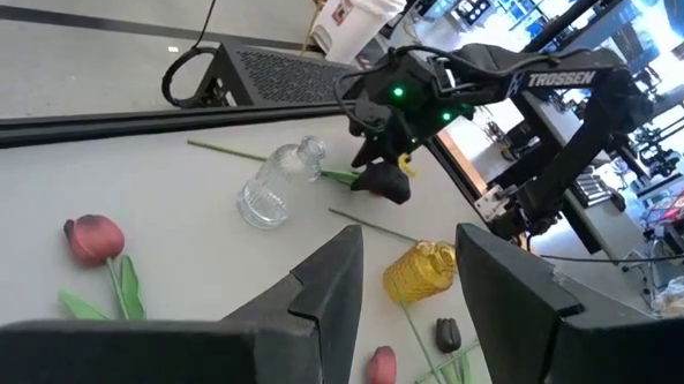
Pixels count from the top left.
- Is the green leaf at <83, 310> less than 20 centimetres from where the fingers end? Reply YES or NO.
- NO
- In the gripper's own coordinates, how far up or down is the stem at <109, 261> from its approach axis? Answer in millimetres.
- 117 millimetres down
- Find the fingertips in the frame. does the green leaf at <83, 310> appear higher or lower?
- lower
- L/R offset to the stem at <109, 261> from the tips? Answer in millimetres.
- 235 millimetres to the left
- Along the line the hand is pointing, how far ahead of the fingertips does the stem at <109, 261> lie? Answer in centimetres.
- roughly 17.5 centimetres
